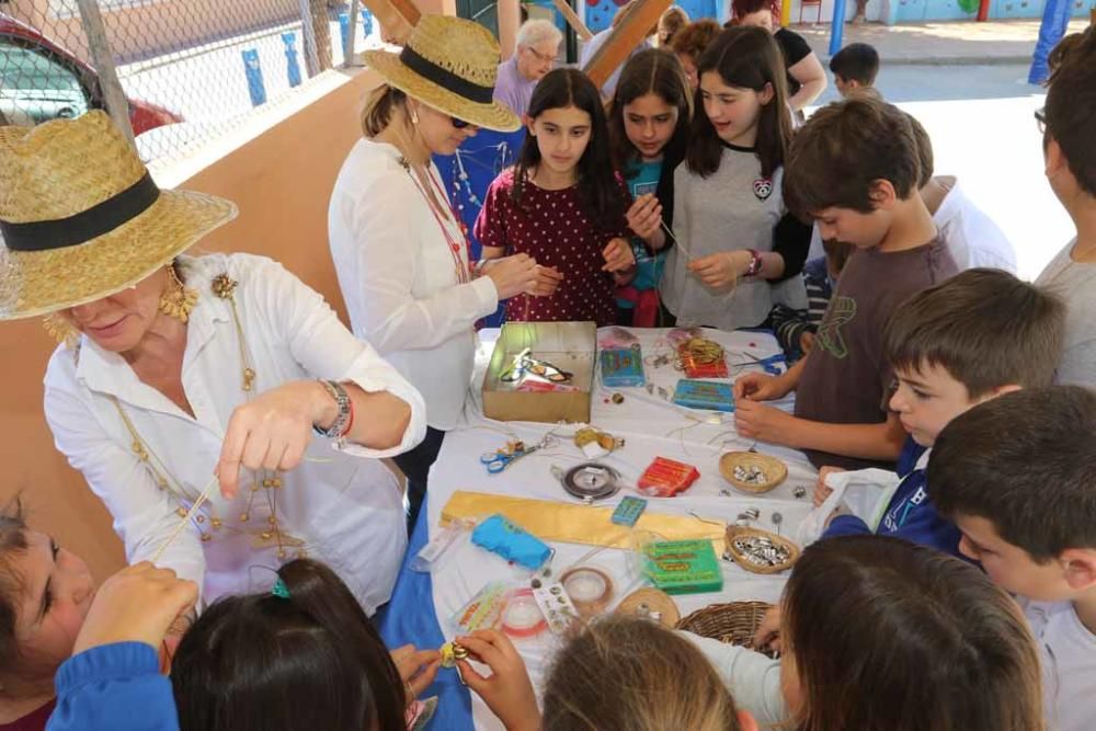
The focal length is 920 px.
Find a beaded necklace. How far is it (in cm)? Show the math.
Location: (260, 478)
Endpoints: (214, 278), (251, 546)
Size in the image = sqrt((251 - 214)**2 + (546 - 278)**2) = 271 px
Physical size ~ 47.0 cm
Distance from the camera = focal length * physical size / size in the image = 920 * 47.0 / 271 = 159.6 cm
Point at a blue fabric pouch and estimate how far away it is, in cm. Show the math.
Location: (511, 541)
Endpoints: (476, 526), (547, 559)
Size in the image = sqrt((547 - 476)**2 + (559 - 526)**2) = 78 px
Physical size ~ 13.9 cm
Distance from the camera = focal length * physical size / size in the image = 920 * 13.9 / 78 = 163.9 cm
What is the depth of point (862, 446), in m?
1.750
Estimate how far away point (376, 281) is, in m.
1.831
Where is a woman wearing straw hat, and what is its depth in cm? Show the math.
Location: (420, 221)
Endpoints: (411, 520), (424, 15)
Size in the image = sqrt((424 - 411)**2 + (520 - 15)**2) = 505 px
Physical size ~ 103.1 cm
Distance from the camera = focal length * physical size / size in the image = 920 * 103.1 / 505 = 187.8 cm
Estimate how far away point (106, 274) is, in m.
1.262
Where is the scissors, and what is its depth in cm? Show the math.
Location: (509, 455)
Endpoints: (483, 464), (548, 440)
Size in the image = sqrt((548 - 483)**2 + (464 - 440)**2) = 69 px
Physical size ~ 14.0 cm
Distance from the camera = focal length * physical size / size in the image = 920 * 14.0 / 69 = 186.7 cm
